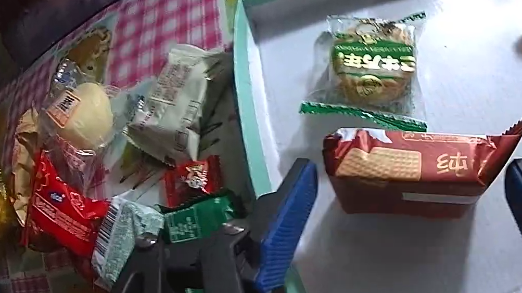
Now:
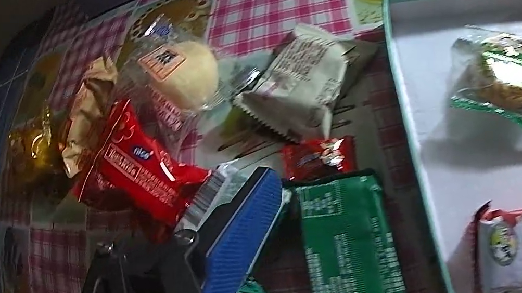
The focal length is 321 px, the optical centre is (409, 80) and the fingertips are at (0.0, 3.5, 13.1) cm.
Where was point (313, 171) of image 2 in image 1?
[180, 195]
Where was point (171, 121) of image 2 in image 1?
[76, 163]
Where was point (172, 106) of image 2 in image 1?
[74, 149]
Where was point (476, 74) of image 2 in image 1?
[330, 71]
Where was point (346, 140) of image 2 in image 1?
[211, 160]
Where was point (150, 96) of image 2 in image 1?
[59, 142]
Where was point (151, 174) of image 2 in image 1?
[66, 214]
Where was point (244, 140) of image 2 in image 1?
[138, 170]
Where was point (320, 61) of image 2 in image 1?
[185, 83]
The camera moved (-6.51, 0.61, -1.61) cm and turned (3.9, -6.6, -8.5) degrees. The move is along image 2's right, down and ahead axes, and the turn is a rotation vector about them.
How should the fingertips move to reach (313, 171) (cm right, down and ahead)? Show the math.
Same point in image 1: (180, 195)
Lens distortion: too large to triangulate
Estimated depth ≈ 16.0 cm
Right of the camera ≈ -5.1 cm
Down from the camera ≈ 4.8 cm
From the fingertips = (right, down, depth) − fingertips = (-5.1, 4.8, 16.0) − (0.0, 3.5, 13.1) = (-5.1, 1.3, 2.9) cm
Between the fingers? no
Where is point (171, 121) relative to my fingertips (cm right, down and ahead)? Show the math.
Same point in image 1: (76, 163)
Lens distortion: too large to triangulate
Estimated depth ≈ 15.3 cm
Right of the camera ≈ -14.3 cm
Down from the camera ≈ 2.5 cm
From the fingertips = (right, down, depth) − fingertips = (-14.3, 2.5, 15.3) − (0.0, 3.5, 13.1) = (-14.3, -1.0, 2.2) cm
Between the fingers? no
